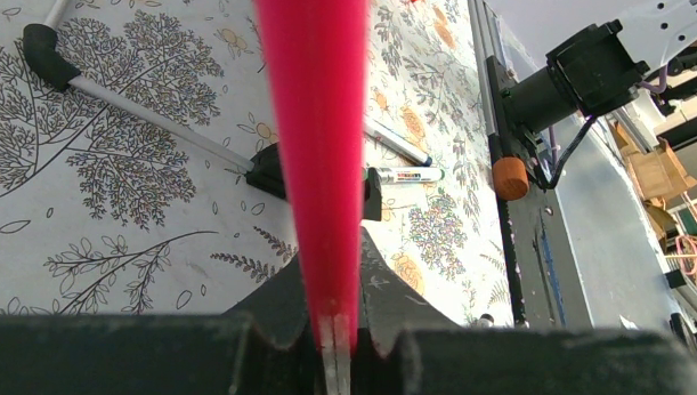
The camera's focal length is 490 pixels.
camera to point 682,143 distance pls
I'd say 4550 mm.
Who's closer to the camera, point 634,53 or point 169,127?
Pretty sure it's point 169,127.
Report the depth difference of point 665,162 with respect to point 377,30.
Roughly 2968 mm farther from the camera.
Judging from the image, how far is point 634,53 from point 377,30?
I'd say 258 mm.
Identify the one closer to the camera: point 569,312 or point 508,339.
Should be point 508,339.
